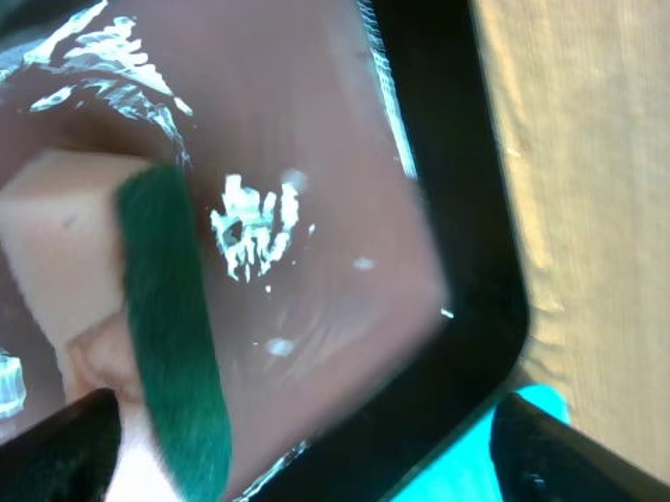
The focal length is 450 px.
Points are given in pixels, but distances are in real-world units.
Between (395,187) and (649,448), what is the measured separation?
0.432 meters

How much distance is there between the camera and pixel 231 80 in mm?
131

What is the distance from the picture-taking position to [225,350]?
6.16 inches

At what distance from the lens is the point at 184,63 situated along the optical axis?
0.123 m

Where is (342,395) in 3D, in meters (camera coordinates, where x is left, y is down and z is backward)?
(-0.003, 0.062, -0.195)

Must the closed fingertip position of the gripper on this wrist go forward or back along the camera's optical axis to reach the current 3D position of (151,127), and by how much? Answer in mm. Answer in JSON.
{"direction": "forward", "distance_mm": 28}

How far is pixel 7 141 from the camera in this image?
106mm

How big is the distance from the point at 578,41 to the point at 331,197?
0.497ft

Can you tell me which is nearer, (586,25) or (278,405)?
(278,405)

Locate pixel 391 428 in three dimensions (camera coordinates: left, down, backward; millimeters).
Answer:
(-23, 72, -185)

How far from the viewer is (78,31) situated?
0.353 feet

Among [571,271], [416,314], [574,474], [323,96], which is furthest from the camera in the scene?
[571,271]

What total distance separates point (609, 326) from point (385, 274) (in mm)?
220

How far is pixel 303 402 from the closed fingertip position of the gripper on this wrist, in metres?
0.093

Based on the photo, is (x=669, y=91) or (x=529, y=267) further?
(x=669, y=91)

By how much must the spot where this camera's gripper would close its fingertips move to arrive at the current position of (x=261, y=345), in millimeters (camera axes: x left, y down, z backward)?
(20, 0, -70)

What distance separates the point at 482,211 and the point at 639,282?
22.8cm

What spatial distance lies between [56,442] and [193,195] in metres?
0.081

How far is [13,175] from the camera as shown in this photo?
10.8 centimetres

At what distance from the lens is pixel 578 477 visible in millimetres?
68

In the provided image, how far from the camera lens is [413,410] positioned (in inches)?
7.43

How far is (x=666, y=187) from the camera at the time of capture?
0.308m

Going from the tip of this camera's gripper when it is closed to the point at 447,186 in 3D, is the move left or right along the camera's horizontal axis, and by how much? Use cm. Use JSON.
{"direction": "right", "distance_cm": 4.9}

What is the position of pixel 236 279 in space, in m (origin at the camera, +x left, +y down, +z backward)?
(0.033, 0.010, -0.151)

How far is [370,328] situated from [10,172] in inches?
5.43

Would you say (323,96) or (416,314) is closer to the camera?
(323,96)

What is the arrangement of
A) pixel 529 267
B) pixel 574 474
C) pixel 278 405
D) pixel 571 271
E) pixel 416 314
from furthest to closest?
1. pixel 571 271
2. pixel 529 267
3. pixel 416 314
4. pixel 278 405
5. pixel 574 474
